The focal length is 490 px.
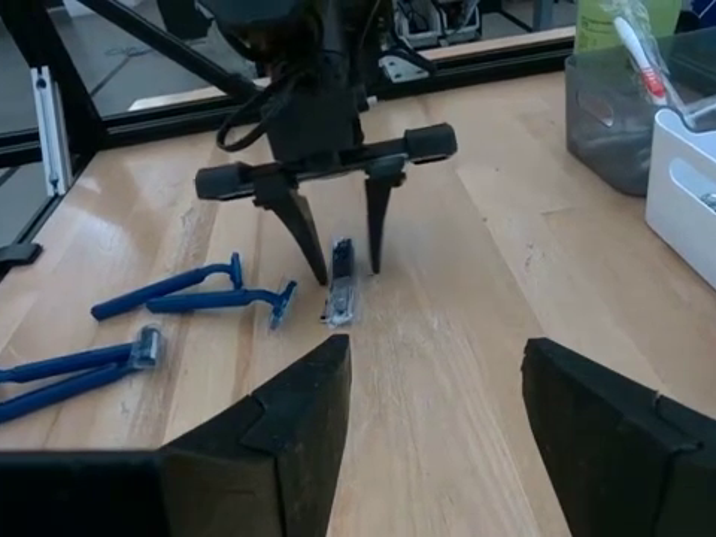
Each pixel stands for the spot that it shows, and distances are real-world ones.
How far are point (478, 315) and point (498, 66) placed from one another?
17.09 inches

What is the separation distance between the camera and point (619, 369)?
0.267m

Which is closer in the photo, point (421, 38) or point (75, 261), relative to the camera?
point (75, 261)

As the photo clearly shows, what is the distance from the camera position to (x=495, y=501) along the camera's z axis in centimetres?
22.4

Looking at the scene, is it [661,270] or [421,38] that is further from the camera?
[421,38]

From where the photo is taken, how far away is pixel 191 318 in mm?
360

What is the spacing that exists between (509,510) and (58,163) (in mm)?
580

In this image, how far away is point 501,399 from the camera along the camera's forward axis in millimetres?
266

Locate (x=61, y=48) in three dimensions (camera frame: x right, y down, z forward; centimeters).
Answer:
(-33.6, -25.0, 57.1)

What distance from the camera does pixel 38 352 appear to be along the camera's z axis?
358 millimetres

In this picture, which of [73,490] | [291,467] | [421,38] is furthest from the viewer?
[421,38]

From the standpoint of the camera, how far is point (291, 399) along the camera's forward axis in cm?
7.4

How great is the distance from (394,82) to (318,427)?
61.0cm

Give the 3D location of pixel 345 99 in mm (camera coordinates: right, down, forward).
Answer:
(-7, -97, 280)

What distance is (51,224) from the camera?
0.507 metres

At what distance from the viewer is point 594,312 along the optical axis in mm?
303

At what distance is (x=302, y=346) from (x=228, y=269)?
10.1 cm

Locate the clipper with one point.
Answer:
[340, 284]
